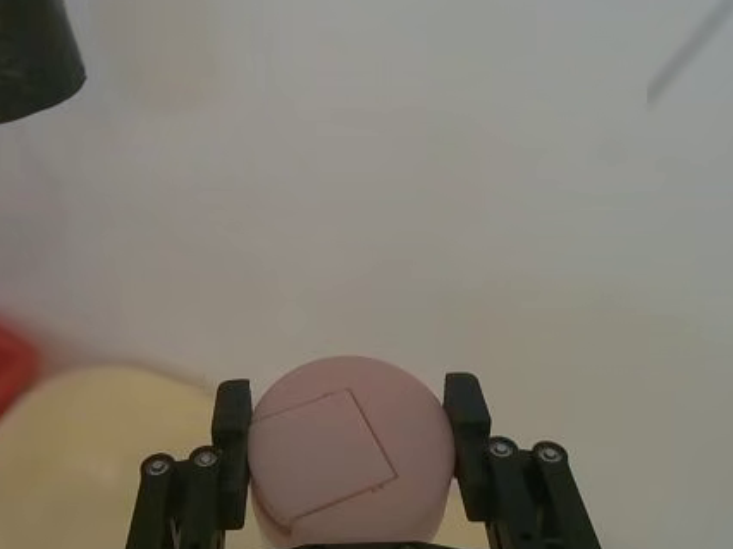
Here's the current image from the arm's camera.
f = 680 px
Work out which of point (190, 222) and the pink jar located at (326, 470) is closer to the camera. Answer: Closer: the pink jar located at (326, 470)
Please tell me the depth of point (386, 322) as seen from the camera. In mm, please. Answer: 338 millimeters from the camera.
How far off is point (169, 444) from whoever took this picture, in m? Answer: I'd say 0.348 meters.
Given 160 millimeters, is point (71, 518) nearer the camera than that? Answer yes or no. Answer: No
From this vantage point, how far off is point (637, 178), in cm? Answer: I'd say 29.0 centimeters.
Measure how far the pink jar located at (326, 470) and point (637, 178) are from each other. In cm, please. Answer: My estimate is 20.1 centimeters.
